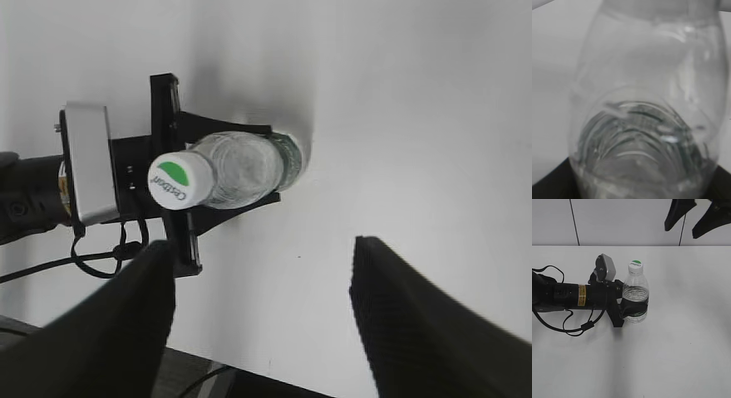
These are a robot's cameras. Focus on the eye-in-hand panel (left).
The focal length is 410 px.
Query: how far behind the cap at pixel 177,180, depth-wise, is the point at 50,244? A rough figure will do.
Result: 27 cm
Query: Is the point at 166,188 or the point at 214,281 the nearer one?
Result: The point at 166,188
Query: How much more distant from the viewpoint is the point at 207,42 than the point at 157,144? A rough figure will do.
Result: 9 cm
